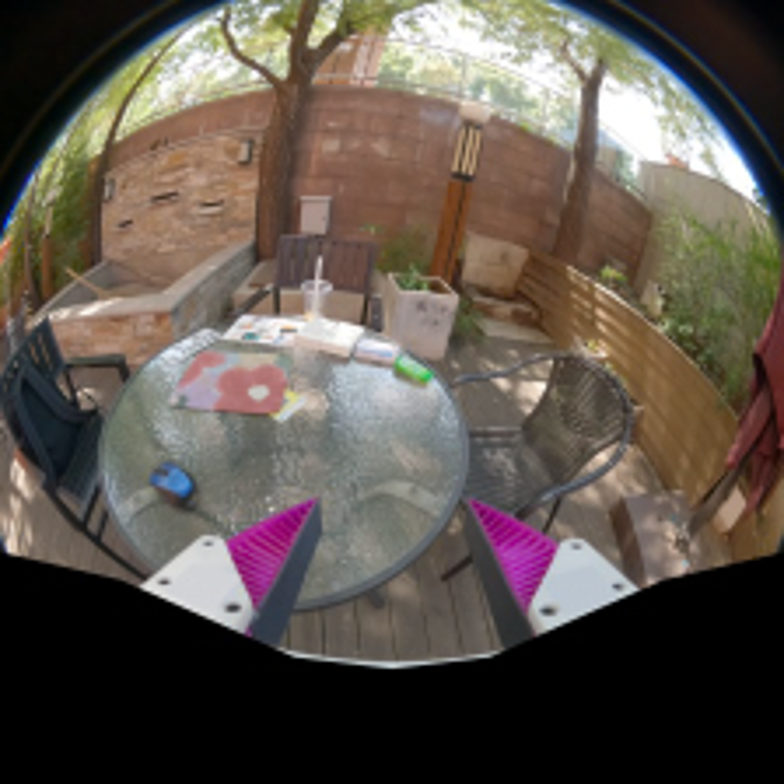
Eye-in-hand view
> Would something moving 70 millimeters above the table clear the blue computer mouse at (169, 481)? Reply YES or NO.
YES.
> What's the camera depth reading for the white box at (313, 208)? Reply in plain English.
Estimated at 2789 millimeters.
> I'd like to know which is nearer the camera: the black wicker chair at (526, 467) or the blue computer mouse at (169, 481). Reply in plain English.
I'd say the blue computer mouse.
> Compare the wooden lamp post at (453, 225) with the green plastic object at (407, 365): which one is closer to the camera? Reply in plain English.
The green plastic object is nearer.
